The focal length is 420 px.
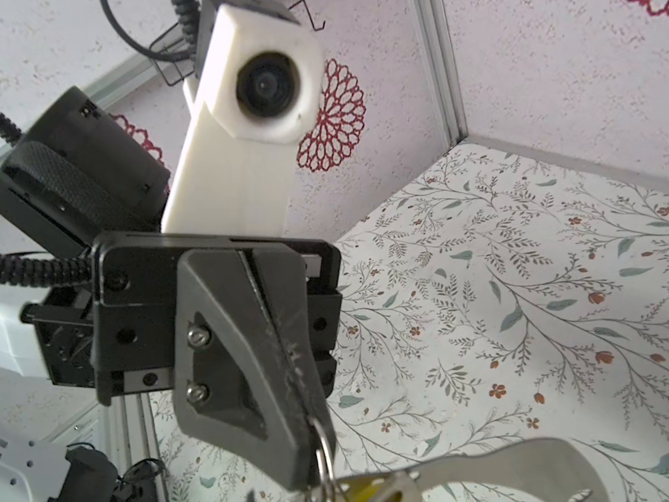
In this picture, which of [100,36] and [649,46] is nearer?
[649,46]

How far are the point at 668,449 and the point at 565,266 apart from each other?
219 mm

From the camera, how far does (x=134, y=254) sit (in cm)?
14.2

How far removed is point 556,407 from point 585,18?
0.450 m

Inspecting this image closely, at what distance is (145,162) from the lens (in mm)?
224

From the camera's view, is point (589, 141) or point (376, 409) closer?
point (376, 409)

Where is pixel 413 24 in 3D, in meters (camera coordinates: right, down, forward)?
(0.135, -0.361, 0.763)

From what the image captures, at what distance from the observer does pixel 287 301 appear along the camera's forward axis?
0.459 ft

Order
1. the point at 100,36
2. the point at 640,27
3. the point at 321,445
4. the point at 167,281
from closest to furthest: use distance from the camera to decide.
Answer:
the point at 321,445
the point at 167,281
the point at 640,27
the point at 100,36

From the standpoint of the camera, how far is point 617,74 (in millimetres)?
561

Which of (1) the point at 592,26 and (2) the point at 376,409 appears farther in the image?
(1) the point at 592,26

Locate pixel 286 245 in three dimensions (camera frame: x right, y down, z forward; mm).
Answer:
(-20, -1, 172)

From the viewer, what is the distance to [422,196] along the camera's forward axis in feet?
2.426

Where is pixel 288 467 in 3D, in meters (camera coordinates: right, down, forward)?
(-0.012, 0.052, 0.103)

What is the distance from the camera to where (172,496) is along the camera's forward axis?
49.8cm

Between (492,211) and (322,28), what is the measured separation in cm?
37.4

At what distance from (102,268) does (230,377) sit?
5.7 cm

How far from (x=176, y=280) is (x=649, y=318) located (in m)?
0.468

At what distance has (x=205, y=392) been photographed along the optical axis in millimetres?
148

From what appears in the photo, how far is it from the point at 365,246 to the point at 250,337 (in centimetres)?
58.9

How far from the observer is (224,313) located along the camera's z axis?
127 mm

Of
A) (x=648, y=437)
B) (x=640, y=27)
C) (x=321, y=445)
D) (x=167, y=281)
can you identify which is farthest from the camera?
(x=640, y=27)

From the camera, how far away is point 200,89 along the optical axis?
0.144 meters
